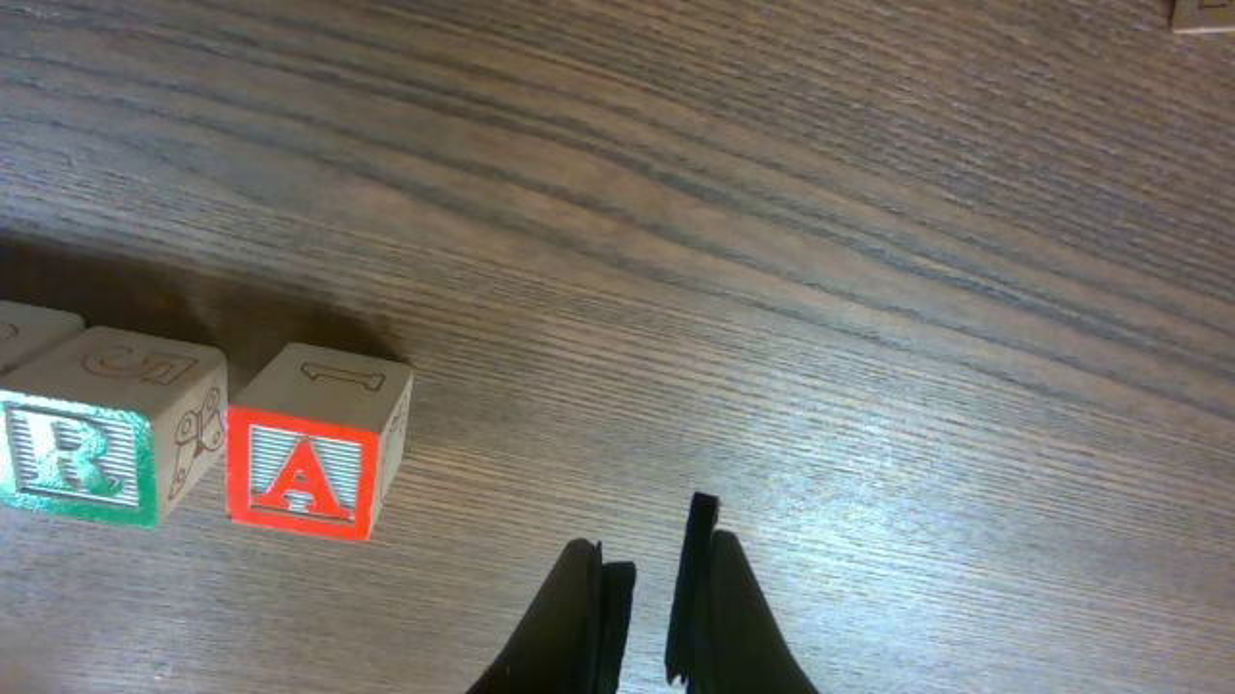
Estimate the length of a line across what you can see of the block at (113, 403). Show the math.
Physical span ≈ 4.2 cm
Endpoints: (101, 521), (121, 330)
Span in the image = √((121 − 101)² + (521 − 330)²) = 192 px
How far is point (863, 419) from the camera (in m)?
0.167
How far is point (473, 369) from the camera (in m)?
0.154
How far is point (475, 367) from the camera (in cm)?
15.4
